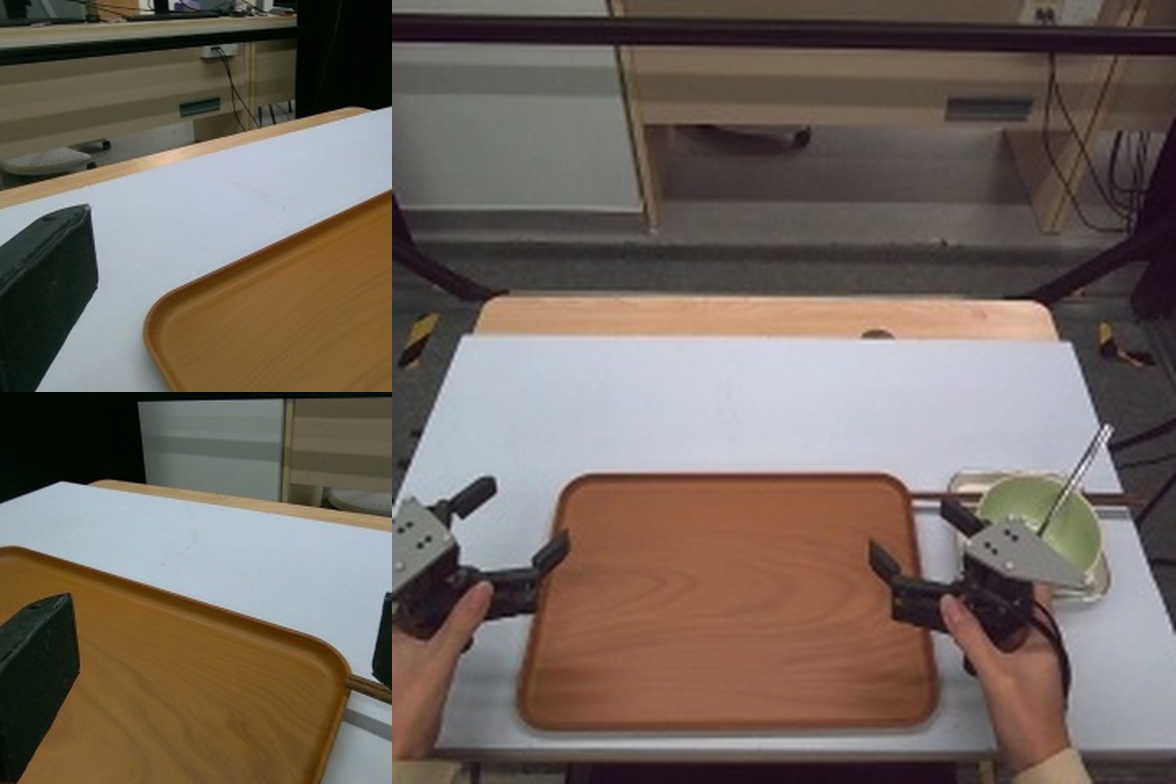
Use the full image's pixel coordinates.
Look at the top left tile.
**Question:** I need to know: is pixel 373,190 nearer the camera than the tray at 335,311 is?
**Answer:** no

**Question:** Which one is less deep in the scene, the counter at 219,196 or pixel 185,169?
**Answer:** the counter at 219,196

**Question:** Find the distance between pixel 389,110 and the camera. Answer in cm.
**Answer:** 62.4 cm

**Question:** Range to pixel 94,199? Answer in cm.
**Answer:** 38.5 cm

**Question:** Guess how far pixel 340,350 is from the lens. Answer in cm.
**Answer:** 19.8 cm

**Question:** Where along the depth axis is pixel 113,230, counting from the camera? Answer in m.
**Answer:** 0.330 m

